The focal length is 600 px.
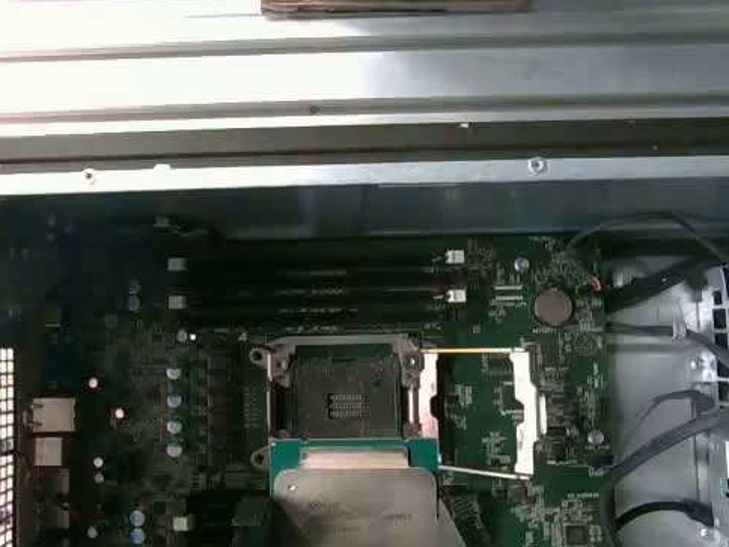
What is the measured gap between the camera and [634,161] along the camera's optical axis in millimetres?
189

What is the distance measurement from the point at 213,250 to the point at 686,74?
296mm

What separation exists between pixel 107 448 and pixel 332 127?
0.227 meters

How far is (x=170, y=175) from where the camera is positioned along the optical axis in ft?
0.598

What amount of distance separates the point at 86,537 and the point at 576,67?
38.7 centimetres

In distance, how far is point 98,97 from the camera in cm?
35.6

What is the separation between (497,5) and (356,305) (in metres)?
0.201

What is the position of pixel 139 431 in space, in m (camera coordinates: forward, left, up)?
(0.315, 0.123, -0.086)

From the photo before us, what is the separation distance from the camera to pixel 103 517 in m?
0.305

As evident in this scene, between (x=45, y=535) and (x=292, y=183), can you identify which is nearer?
(x=292, y=183)

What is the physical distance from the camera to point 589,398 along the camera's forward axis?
1.086 ft

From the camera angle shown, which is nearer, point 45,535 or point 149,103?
point 45,535

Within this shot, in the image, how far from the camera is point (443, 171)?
0.612 ft

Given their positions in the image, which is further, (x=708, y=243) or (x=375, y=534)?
(x=708, y=243)

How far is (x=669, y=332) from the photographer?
1.152 feet

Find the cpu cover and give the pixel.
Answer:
(521, 409)

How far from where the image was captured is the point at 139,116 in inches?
14.00

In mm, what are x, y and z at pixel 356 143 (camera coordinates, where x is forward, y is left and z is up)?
(185, 3, 40)
